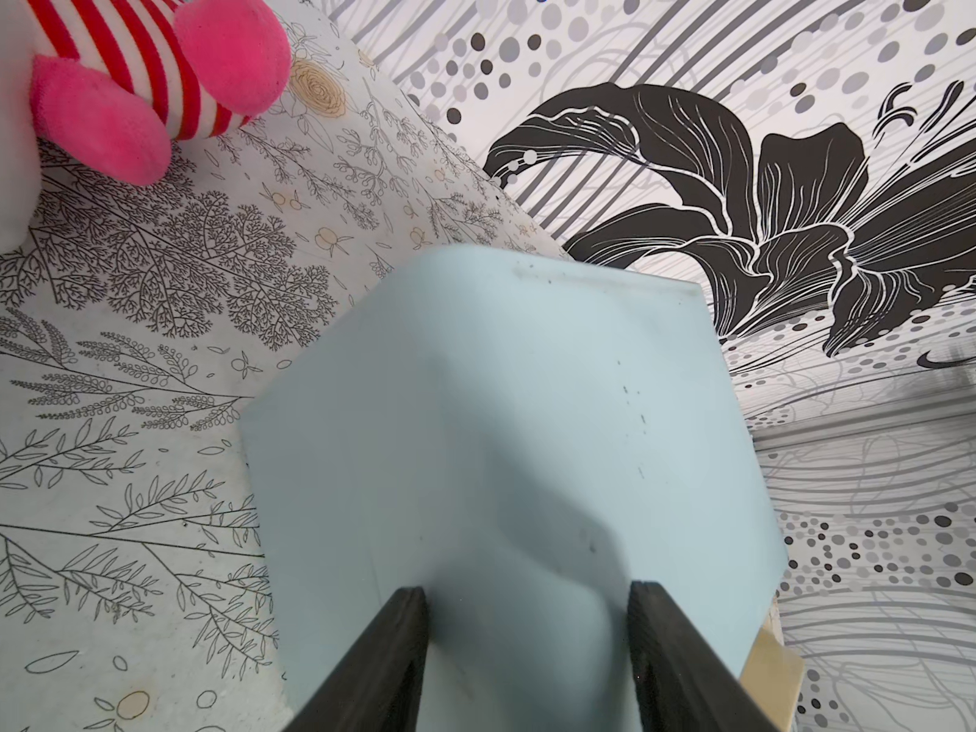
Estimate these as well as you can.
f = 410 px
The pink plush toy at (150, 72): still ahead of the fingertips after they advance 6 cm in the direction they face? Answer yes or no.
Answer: Yes.
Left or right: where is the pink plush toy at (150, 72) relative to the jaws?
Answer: Left.
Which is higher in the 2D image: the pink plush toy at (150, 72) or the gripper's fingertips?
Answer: The pink plush toy at (150, 72).
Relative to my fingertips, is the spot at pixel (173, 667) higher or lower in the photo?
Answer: Lower.
